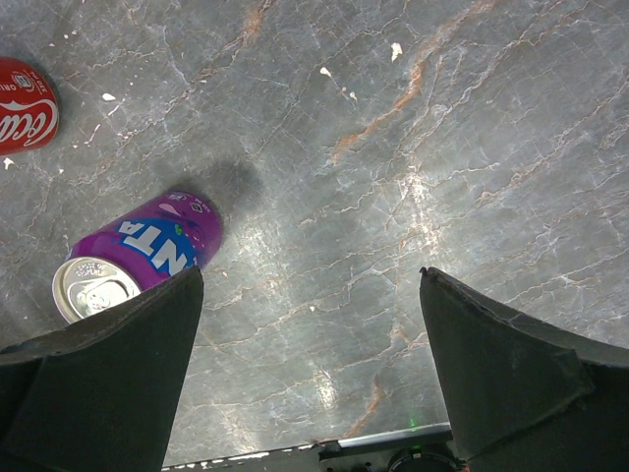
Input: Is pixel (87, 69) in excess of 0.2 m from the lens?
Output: Yes.
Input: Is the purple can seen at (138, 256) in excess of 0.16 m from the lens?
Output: Yes.
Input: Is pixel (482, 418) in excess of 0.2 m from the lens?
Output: No.
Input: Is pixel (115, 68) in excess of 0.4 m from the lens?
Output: No.
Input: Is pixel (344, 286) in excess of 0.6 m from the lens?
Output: No.
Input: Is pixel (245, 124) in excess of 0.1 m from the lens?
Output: Yes.
